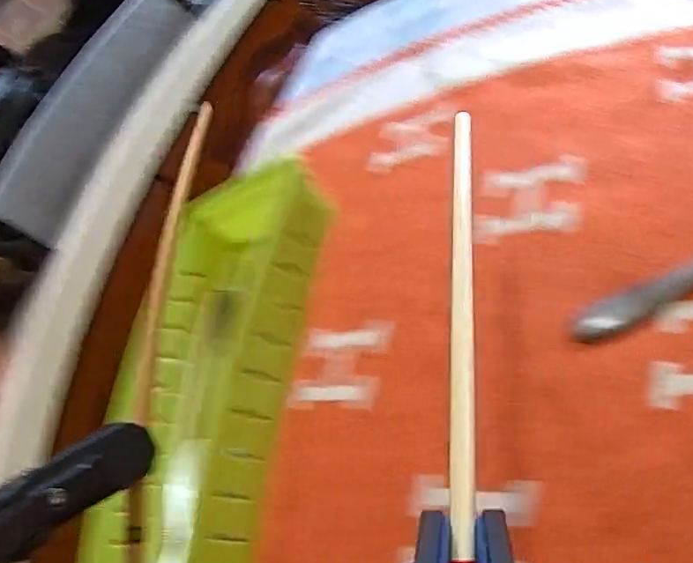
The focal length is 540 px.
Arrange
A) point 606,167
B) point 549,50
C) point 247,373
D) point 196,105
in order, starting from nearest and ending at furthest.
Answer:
point 606,167 → point 247,373 → point 549,50 → point 196,105

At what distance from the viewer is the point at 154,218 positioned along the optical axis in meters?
0.506

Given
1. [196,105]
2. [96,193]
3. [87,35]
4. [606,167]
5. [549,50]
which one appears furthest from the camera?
[87,35]

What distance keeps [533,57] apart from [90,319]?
39.4cm

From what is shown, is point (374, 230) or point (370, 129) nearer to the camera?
point (374, 230)

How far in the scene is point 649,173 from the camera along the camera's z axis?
0.648 feet

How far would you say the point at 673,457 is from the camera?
138 mm

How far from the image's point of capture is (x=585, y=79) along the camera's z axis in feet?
0.825

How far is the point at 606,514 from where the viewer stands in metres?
0.144

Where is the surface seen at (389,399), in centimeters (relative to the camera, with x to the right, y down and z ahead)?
(1.8, 5.1, 22.9)

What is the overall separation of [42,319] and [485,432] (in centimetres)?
36.1

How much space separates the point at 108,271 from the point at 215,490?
0.966 ft

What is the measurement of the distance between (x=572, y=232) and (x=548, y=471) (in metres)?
0.100

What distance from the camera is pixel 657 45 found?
23.2cm

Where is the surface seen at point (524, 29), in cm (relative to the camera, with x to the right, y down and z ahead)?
(10.5, -17.0, 31.2)

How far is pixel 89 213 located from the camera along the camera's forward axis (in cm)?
43.5

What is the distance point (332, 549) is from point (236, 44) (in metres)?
0.583

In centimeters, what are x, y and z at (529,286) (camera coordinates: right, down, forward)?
(7.3, 0.1, 21.0)

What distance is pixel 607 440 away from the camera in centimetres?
15.6

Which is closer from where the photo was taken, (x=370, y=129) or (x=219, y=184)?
(x=370, y=129)

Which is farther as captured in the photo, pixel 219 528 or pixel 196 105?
pixel 196 105

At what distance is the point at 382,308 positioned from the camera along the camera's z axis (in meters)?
0.261

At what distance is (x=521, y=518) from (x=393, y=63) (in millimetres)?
343
